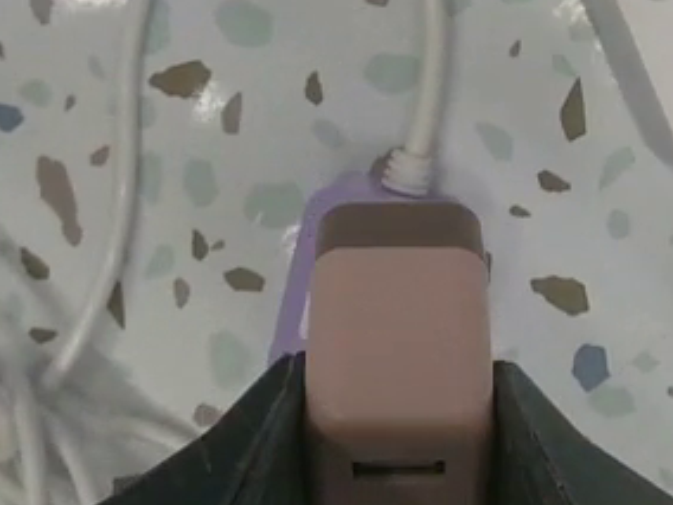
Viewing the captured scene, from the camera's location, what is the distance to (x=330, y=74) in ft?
0.966

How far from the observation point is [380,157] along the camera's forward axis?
0.295 metres

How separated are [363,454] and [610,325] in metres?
0.184

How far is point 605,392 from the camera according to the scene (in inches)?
11.61

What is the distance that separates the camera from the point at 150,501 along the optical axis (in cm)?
8.9

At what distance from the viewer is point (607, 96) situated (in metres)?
0.277

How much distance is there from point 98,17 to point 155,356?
114 millimetres

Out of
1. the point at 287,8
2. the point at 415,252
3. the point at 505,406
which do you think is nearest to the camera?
the point at 505,406

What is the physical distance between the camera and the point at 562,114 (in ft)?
0.921

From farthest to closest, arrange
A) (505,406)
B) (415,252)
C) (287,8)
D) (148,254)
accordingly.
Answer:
(148,254) → (287,8) → (415,252) → (505,406)

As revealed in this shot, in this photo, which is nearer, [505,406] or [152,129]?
[505,406]

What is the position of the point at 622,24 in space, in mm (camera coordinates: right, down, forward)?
(75, -60, 240)

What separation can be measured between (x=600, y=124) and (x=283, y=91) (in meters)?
0.100

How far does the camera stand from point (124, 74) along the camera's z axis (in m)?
0.306

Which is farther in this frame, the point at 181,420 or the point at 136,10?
the point at 181,420

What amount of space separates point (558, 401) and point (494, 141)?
8.7 centimetres

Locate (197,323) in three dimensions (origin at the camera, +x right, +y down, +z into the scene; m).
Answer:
(-0.046, 0.024, 0.321)

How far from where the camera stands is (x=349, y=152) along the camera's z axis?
29.7 centimetres

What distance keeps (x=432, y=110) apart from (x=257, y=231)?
0.071 meters

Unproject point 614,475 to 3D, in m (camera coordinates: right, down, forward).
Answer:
(0.029, 0.023, 0.093)

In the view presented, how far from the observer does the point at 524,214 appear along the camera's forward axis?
0.290 meters

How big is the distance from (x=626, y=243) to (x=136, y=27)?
0.555 feet

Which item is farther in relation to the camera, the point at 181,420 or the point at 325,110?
the point at 181,420
